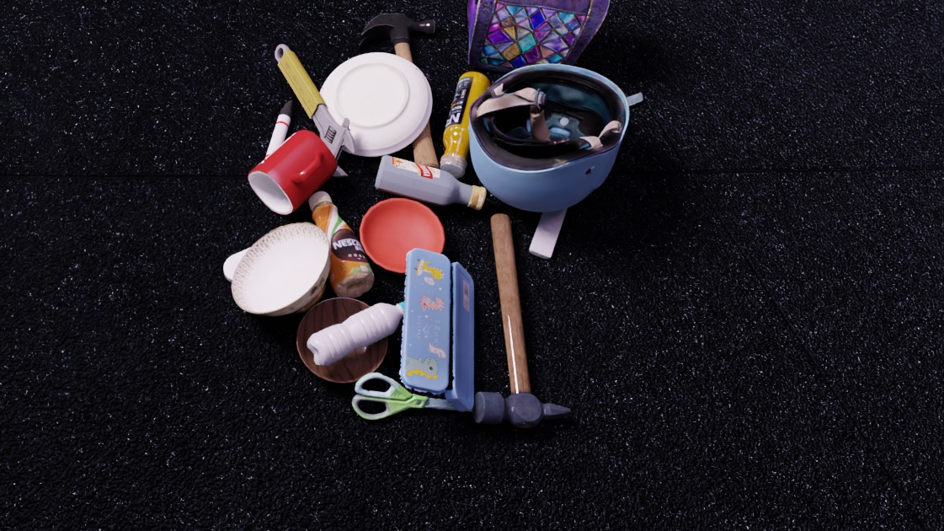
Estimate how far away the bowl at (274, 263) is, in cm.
102.4
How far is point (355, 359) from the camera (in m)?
1.006
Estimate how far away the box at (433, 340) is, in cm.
101.4
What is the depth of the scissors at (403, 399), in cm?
100.1
